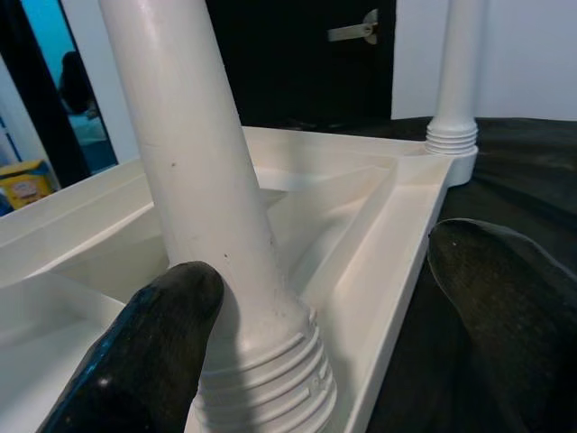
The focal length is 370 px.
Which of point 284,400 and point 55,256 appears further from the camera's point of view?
point 55,256

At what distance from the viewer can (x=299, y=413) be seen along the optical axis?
9.5 cm

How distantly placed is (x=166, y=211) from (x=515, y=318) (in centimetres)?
9.0

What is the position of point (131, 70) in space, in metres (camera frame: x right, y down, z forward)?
(-0.042, -0.038, 0.098)

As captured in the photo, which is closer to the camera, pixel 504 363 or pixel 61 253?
pixel 504 363

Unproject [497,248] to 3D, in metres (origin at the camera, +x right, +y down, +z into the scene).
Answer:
(0.046, 0.008, 0.079)

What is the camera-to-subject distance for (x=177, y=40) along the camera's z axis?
0.315ft

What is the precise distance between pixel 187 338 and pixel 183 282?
0.045 ft

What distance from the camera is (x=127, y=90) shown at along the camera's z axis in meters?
0.101

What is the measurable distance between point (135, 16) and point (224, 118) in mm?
34

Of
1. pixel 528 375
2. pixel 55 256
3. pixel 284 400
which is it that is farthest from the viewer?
pixel 55 256

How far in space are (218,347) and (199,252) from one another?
0.026 meters

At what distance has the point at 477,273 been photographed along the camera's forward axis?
0.079m

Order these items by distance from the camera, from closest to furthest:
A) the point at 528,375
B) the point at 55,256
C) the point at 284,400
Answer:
1. the point at 528,375
2. the point at 284,400
3. the point at 55,256

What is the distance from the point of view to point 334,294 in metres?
0.186

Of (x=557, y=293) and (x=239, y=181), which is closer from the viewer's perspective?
(x=557, y=293)

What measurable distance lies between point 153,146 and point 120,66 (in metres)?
0.024

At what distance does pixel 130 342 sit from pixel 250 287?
42mm

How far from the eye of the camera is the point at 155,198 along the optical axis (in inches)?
4.37

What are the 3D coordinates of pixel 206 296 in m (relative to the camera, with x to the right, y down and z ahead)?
(-0.020, 0.020, 0.087)

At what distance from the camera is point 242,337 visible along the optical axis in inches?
3.87

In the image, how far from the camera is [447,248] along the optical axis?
0.085 metres

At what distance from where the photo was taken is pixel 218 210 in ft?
0.332
